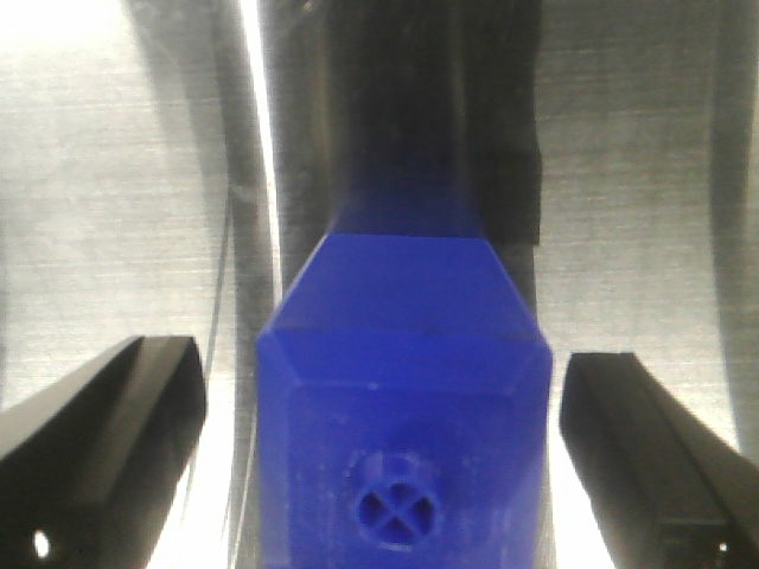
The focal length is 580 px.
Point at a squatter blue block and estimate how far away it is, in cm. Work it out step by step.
Location: (404, 356)
Endpoints: (259, 401), (546, 401)
Size in pixels = 546 - 259 = 287 px
Real size: about 4.5 cm
Depth = focal length * real size / size in pixels = 580 * 4.5 / 287 = 9.1 cm
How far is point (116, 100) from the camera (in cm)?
15.0
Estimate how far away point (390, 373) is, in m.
0.09
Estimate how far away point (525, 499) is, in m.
0.09
